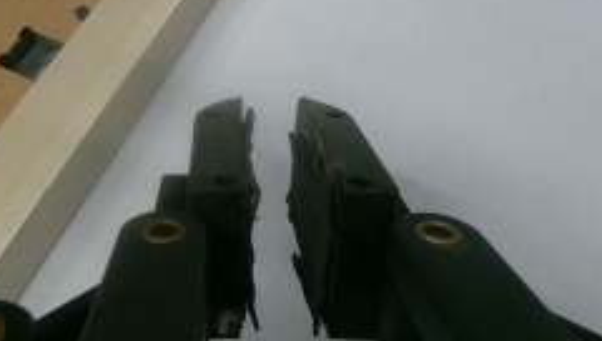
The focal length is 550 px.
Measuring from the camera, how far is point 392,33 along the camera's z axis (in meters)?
0.171

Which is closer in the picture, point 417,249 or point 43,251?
point 417,249

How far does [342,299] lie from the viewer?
0.083 m

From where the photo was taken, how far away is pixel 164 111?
0.155 m

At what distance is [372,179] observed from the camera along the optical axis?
0.262 feet

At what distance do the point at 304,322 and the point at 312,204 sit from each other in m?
0.049

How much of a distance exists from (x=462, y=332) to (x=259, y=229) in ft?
0.279

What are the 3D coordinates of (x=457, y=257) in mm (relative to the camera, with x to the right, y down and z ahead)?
(19, 10, 72)

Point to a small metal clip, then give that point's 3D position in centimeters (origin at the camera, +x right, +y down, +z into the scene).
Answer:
(28,51), at (-7.8, -3.4, 14.4)

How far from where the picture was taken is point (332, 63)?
165mm

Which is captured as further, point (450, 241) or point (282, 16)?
point (282, 16)

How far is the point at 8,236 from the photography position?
116mm

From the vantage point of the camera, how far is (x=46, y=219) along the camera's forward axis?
126mm

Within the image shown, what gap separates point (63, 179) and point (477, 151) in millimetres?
107

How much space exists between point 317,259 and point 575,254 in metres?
0.082

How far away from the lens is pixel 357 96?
0.524 ft

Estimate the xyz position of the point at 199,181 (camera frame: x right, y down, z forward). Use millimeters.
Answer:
(-15, 2, 77)

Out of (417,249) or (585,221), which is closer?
(417,249)
